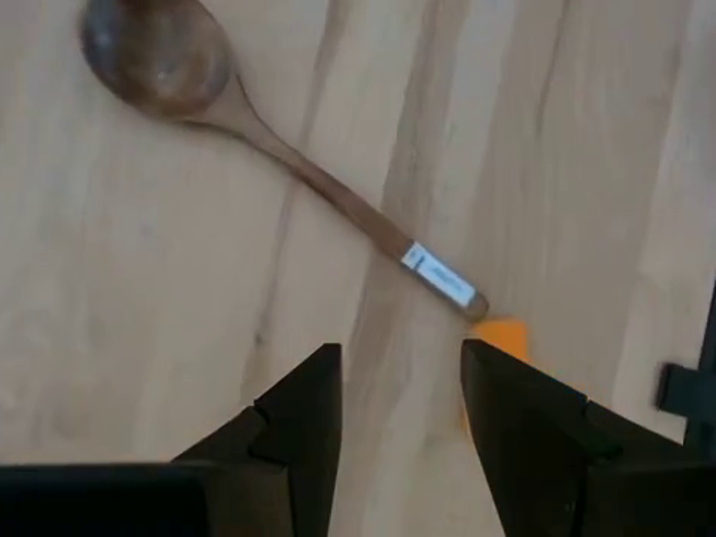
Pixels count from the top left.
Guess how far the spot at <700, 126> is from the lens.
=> around 256 mm
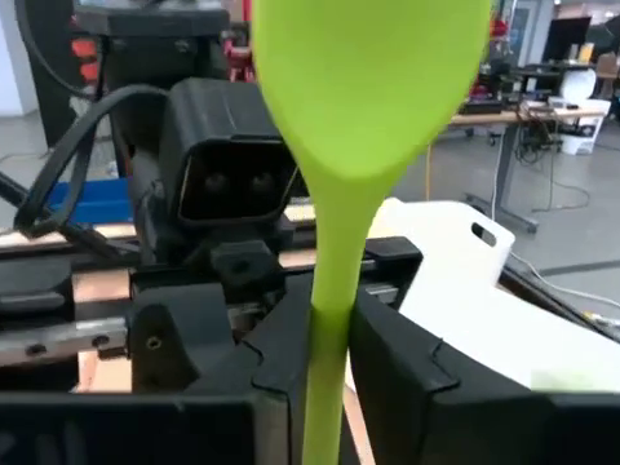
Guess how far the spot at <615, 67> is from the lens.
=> around 5132 mm
